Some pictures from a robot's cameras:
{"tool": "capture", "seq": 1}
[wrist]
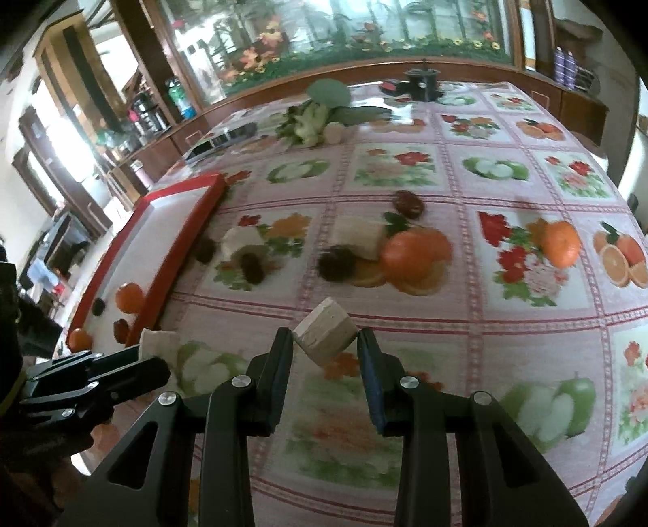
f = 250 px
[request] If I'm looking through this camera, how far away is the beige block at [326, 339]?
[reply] I'd say 11.1cm.
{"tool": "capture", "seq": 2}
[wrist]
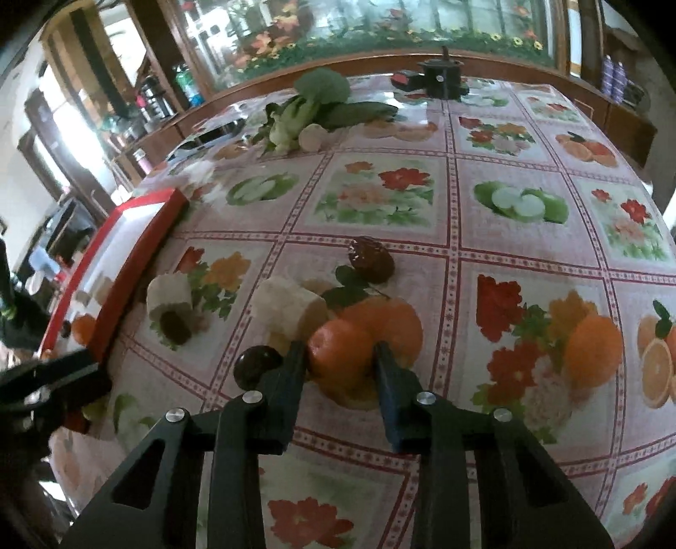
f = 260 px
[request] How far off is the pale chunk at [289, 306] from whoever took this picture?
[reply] Close to 12.8cm.
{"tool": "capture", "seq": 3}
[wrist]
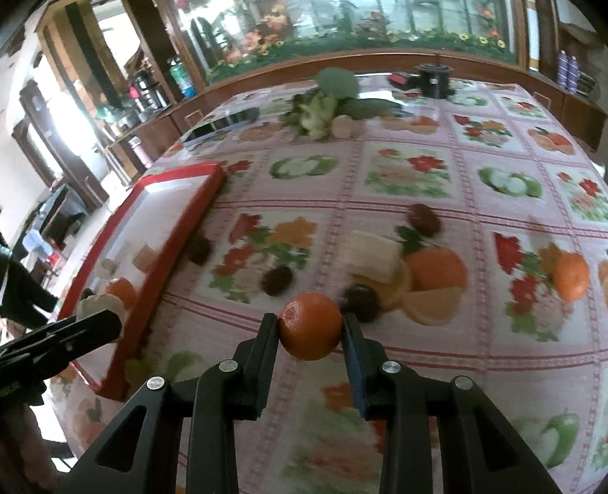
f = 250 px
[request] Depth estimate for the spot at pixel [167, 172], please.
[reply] Maybe 32.2cm.
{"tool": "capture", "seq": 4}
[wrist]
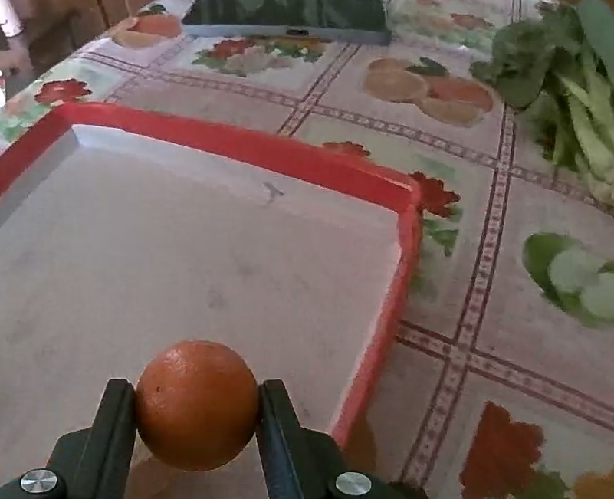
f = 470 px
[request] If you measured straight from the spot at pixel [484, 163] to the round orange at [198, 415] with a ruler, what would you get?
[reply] I'd say 20.8cm.
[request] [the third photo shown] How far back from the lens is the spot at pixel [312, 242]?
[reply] 20.2cm or so.
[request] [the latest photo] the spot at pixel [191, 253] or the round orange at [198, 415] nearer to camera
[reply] The round orange at [198, 415] is nearer.
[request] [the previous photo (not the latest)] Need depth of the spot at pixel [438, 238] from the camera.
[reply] Around 17.3cm.
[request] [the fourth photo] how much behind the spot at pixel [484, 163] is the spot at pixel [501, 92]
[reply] The spot at pixel [501, 92] is farther by 4.2cm.
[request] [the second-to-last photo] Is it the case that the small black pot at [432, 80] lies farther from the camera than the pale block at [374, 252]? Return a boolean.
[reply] true
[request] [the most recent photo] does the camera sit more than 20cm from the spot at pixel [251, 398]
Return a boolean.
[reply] false
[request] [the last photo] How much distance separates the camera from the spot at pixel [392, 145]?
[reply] Roughly 25.2cm from the viewpoint.
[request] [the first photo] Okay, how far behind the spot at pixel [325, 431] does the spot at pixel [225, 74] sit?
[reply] Around 87.0cm, I think.
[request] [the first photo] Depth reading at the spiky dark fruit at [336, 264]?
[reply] I'd estimate 17.2cm.
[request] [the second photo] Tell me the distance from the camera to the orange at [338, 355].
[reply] 10.4cm from the camera.
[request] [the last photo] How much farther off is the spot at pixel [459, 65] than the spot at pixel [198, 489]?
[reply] The gap is 17.9cm.
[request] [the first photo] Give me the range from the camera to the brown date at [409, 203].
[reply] About 19.2cm.
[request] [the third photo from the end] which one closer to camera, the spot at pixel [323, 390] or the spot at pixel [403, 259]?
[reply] The spot at pixel [323, 390] sits closer.
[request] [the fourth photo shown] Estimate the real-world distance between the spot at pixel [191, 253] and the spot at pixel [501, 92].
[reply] About 23.0cm apart.
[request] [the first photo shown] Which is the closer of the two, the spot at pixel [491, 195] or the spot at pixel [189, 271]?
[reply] The spot at pixel [491, 195], I think.
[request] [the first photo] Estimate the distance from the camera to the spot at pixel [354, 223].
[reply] About 17.9cm from the camera.
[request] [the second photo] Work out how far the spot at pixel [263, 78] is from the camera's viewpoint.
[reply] Estimated at 93.8cm.
